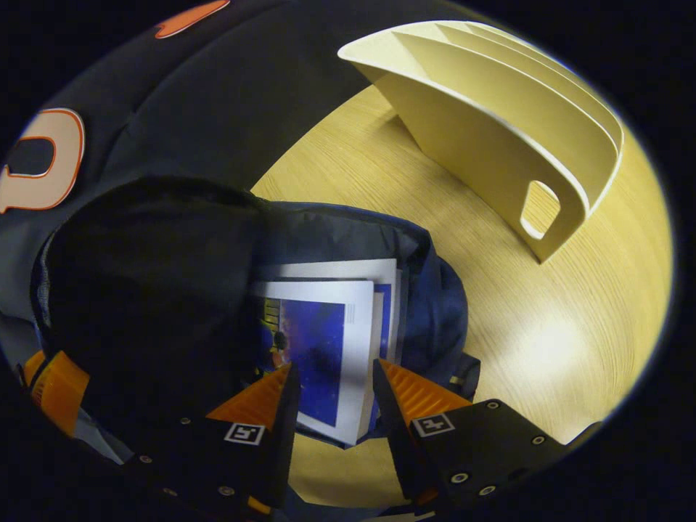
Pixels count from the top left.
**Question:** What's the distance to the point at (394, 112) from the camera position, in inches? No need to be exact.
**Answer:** 12

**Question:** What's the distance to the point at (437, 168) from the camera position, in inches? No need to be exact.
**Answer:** 10

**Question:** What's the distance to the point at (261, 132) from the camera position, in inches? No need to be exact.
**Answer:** 13

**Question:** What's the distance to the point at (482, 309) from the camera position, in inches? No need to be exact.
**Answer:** 8

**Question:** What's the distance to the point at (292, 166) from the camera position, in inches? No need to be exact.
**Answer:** 16

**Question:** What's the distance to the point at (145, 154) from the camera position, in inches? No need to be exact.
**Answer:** 9

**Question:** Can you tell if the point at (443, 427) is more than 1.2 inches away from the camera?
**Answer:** yes

